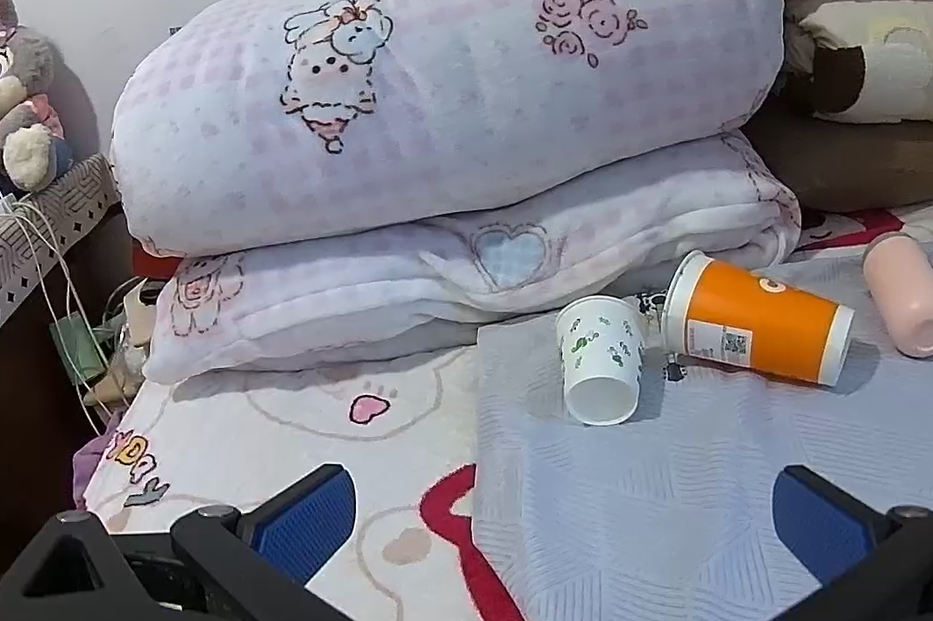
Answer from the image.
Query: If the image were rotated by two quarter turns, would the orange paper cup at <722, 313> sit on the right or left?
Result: left
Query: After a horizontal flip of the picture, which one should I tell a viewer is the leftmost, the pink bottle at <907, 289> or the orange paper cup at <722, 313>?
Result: the pink bottle
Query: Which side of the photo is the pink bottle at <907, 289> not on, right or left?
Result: left
